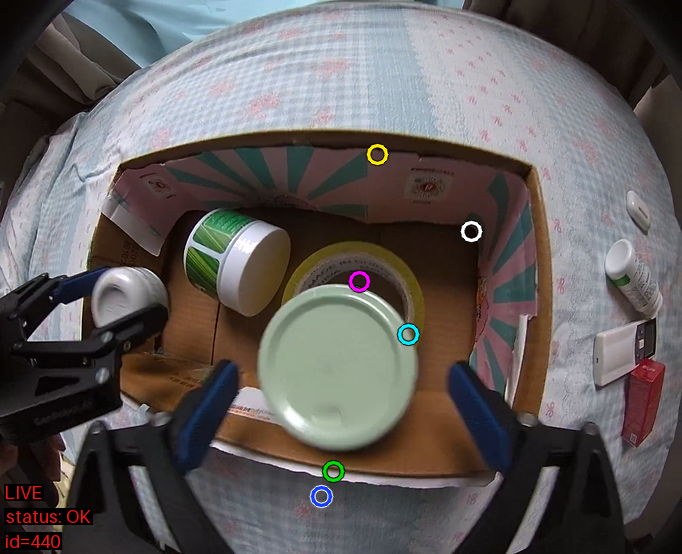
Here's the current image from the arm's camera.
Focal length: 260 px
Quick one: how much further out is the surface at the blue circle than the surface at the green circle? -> Around 8.5 cm.
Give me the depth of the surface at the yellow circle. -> Around 13.1 cm.
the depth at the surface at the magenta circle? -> Around 19.2 cm.
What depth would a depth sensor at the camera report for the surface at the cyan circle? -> Around 11.7 cm.
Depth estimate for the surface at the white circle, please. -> Around 19.5 cm.
